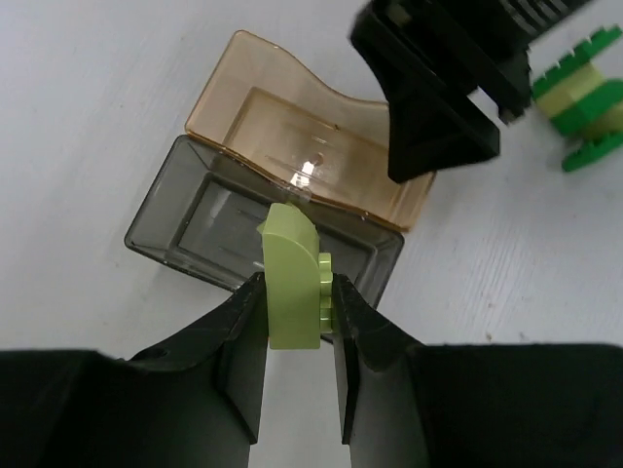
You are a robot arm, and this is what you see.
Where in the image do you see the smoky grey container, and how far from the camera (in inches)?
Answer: x=185, y=211, 11.7 in
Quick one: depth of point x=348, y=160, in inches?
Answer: 12.1 in
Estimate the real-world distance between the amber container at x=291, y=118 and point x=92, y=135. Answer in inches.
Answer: 6.3 in
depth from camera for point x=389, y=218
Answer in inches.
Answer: 12.0 in
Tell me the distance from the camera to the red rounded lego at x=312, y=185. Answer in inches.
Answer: red rounded lego not visible
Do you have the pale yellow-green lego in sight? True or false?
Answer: true
